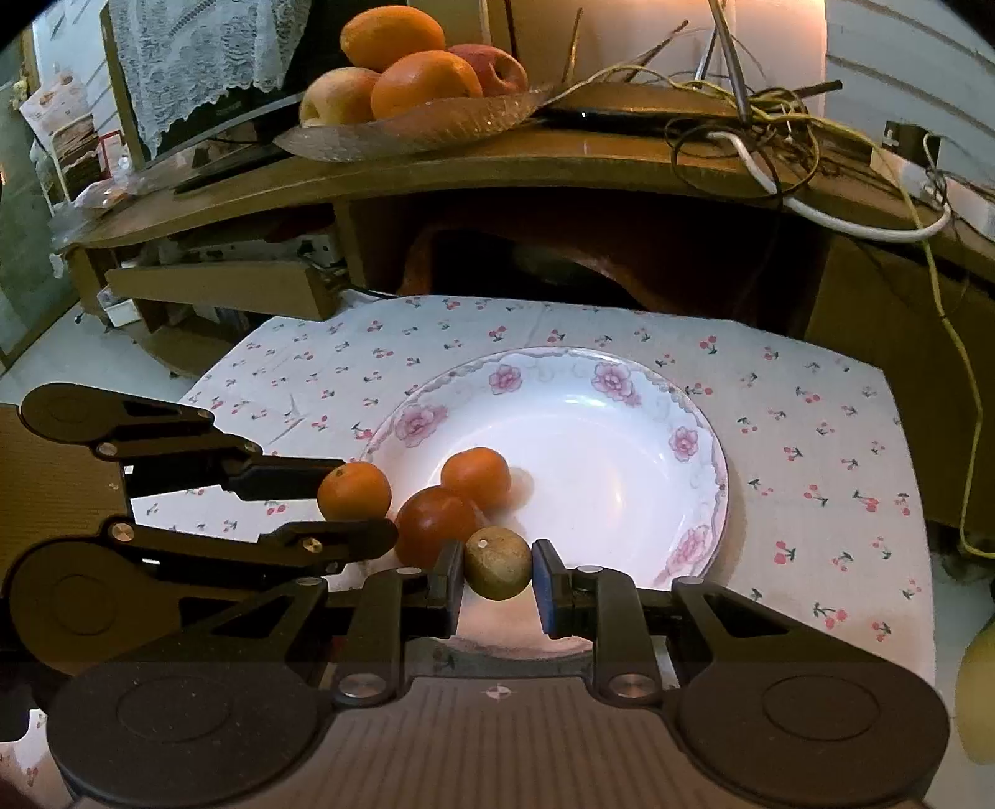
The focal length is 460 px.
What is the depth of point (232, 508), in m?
0.261
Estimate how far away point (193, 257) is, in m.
0.499
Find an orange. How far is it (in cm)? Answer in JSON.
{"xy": [355, 492], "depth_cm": 17.5}
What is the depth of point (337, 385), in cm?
33.0
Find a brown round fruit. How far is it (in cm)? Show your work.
Position in the image: (498, 564)
Edge pixels: (497, 526), (499, 600)
Span in pixels = √((499 - 497)² + (600 - 526)²) = 74 px
Actual span ≈ 2.3 cm
Distance = focal length · actual span / span in pixels = 460 · 2.3 / 74 = 14.3 cm
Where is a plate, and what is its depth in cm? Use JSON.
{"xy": [622, 448], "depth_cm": 24.2}
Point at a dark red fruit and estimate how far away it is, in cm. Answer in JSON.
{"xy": [436, 523], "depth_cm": 18.4}
